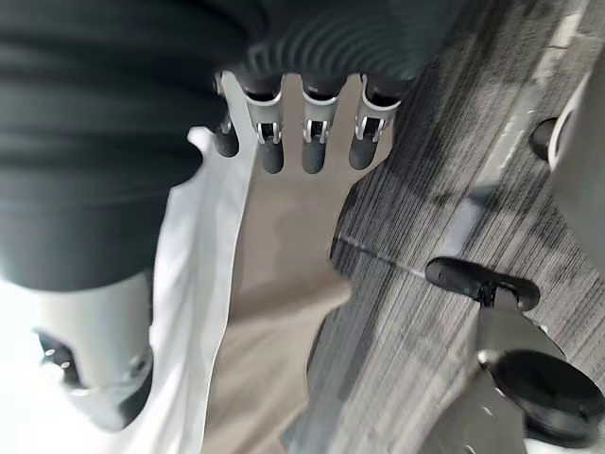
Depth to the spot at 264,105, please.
~122mm
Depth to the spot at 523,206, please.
~509mm
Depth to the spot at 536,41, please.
~453mm
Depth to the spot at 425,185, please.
~581mm
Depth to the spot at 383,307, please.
~685mm
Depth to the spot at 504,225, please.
~529mm
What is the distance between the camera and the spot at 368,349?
~733mm
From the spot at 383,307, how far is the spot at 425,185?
~298mm
